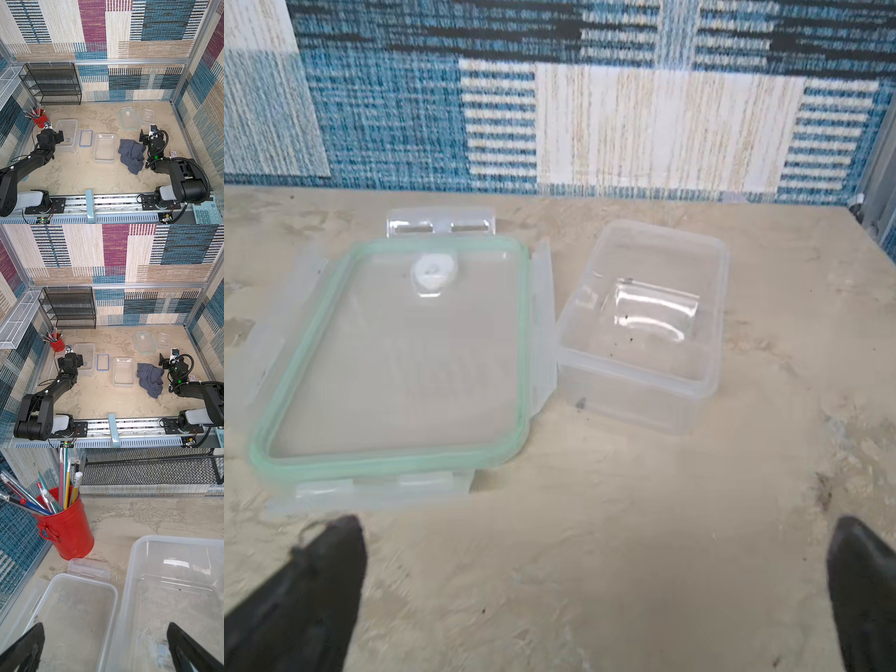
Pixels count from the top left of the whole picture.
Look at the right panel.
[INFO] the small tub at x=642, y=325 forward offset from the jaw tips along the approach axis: 22.1 centimeters
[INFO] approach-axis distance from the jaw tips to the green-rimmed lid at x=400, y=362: 17.9 centimeters
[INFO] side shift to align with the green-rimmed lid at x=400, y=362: Left: 12.5 centimeters
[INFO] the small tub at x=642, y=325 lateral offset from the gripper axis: Right: 2.8 centimeters
